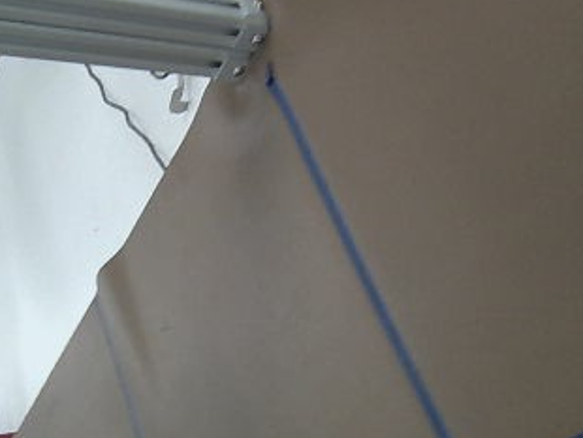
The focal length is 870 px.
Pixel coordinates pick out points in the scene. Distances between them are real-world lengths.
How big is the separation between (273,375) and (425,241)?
198 millimetres

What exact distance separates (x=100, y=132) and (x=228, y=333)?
554mm

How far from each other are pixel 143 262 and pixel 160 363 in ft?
0.34

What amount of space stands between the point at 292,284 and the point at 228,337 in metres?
0.11

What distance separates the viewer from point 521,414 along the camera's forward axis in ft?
1.57

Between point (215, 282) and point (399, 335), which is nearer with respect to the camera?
point (399, 335)

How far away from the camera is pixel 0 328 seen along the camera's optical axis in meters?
1.57

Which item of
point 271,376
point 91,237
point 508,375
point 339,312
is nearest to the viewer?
point 508,375

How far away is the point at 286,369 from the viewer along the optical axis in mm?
659

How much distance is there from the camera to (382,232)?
57.0 cm

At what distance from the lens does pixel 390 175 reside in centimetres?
56.6

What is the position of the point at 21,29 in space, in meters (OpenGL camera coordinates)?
(-0.178, 0.125, -0.577)

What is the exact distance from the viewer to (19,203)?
1470mm

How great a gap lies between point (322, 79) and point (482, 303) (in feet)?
0.68

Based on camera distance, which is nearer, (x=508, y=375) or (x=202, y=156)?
(x=508, y=375)

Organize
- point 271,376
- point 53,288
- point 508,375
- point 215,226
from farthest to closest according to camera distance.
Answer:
point 53,288 > point 215,226 > point 271,376 > point 508,375

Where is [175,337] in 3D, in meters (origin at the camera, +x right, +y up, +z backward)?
(-0.108, -0.111, -0.804)

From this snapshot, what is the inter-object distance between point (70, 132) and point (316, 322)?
2.518 ft

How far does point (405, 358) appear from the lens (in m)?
0.55

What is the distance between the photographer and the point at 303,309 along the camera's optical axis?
0.64m

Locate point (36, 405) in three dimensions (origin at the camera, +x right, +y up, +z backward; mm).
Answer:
(-340, -248, -1127)

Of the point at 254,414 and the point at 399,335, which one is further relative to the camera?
the point at 254,414

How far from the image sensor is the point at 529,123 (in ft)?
1.57
